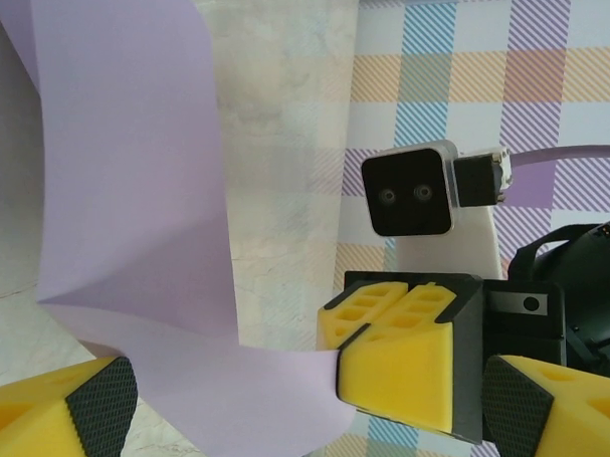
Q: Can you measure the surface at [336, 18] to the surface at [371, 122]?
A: 20.9cm
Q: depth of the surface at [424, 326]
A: 13.0cm
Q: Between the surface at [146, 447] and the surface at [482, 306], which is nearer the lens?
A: The surface at [482, 306]
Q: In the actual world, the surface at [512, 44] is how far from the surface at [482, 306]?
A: 65.0cm
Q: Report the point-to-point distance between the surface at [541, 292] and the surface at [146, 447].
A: 21.7cm
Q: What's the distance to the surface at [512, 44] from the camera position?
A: 64.4cm
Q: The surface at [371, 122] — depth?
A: 70.3cm
